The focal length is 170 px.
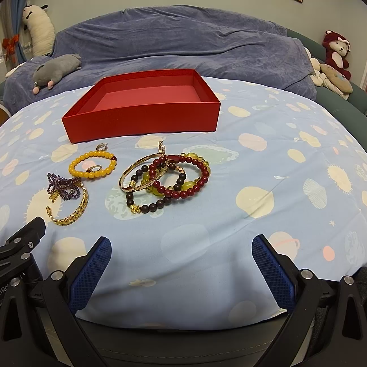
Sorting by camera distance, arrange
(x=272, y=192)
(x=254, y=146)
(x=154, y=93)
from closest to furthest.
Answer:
1. (x=272, y=192)
2. (x=254, y=146)
3. (x=154, y=93)

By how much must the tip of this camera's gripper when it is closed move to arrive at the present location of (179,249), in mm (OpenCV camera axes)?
(-3, 16, 17)

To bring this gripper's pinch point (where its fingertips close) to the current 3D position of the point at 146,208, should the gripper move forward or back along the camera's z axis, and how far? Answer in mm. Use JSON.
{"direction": "forward", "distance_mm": 40}

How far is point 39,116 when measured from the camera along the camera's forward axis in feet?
1.16

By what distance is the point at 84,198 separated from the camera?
0.17 meters

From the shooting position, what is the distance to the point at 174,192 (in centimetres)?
16.9

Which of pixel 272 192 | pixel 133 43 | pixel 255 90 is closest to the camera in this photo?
pixel 272 192

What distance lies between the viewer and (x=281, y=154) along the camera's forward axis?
237mm

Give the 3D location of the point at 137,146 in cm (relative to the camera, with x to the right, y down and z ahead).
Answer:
(-6.5, -5.2, 23.6)

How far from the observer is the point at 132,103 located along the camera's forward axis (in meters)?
0.34

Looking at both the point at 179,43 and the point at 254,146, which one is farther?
the point at 179,43

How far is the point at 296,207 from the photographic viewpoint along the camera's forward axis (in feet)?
0.57

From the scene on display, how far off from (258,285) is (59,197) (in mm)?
236

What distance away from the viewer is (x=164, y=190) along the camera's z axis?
0.17 m

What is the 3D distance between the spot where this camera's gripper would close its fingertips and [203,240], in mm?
30

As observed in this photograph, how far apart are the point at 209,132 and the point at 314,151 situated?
0.669 feet

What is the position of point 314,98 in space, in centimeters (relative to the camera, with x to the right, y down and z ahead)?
(91.8, -60.3, 85.6)

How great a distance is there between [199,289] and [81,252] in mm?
112

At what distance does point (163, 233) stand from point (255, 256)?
8.3cm

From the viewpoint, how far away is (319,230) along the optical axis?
0.499 ft

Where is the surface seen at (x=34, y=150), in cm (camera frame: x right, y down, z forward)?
(-28.6, -6.8, 24.3)

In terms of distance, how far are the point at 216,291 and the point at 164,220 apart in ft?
0.27

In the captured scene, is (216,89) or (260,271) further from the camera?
(216,89)

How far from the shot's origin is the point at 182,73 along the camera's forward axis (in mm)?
384

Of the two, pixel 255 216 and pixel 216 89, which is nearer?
pixel 255 216

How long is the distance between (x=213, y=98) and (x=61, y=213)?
268 mm

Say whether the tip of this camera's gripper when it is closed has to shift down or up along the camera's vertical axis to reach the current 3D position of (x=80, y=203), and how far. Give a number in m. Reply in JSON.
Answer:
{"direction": "up", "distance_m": 0.020}
